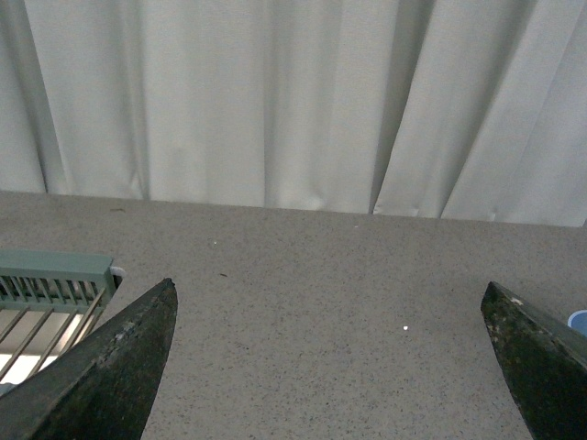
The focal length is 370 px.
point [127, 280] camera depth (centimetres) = 49.7
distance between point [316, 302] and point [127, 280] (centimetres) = 25.9
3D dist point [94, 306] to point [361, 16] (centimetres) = 52.4
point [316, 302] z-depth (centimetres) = 48.0
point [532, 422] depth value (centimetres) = 8.1
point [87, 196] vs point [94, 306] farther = point [87, 196]
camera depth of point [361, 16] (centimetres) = 48.6
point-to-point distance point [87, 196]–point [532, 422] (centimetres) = 71.9
